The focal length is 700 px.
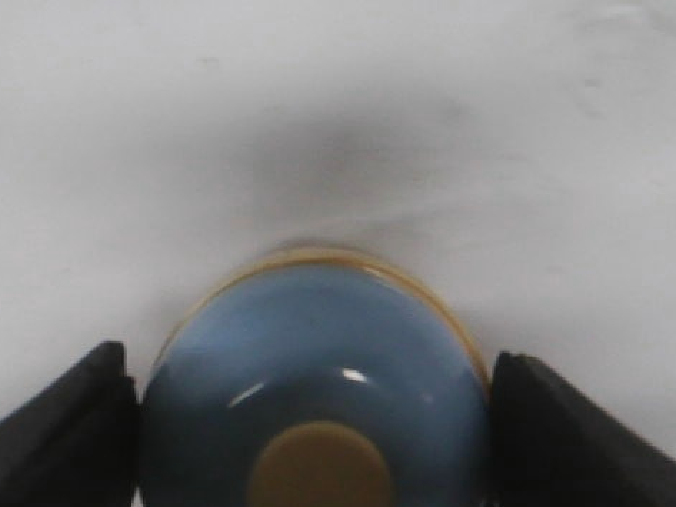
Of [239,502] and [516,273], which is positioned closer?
[239,502]

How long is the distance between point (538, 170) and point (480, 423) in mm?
73

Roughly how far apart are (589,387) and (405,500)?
8.2 centimetres

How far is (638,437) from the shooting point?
0.291ft

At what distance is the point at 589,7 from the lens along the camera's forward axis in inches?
6.29

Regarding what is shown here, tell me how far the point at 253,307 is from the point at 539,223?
8.5 cm

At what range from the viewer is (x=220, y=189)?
6.23 inches

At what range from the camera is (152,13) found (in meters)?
0.155

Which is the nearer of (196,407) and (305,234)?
(196,407)

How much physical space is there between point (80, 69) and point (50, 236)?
3.8 centimetres

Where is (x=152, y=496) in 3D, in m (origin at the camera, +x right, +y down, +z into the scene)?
(-0.027, 0.036, 0.103)

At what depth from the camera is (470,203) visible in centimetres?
16.1

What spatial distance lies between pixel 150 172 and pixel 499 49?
84 millimetres

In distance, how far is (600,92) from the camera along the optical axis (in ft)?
0.529

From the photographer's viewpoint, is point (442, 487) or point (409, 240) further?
point (409, 240)

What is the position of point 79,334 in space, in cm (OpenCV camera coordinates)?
(-5.9, 1.8, 15.9)

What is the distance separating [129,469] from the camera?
10.8 centimetres

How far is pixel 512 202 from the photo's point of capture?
0.162 meters

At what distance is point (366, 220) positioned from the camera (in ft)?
0.526

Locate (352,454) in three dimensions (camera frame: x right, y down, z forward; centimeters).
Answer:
(0.2, 2.7, 9.4)
